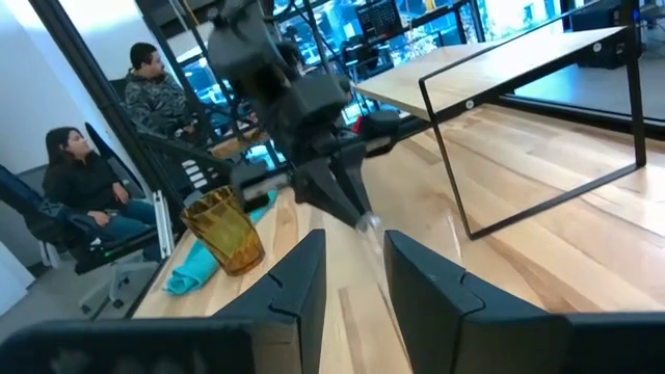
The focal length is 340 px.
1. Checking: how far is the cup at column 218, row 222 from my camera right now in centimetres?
45.9
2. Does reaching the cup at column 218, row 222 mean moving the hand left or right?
left
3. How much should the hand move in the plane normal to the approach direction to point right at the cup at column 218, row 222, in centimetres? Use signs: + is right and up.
(-16.3, -15.2)
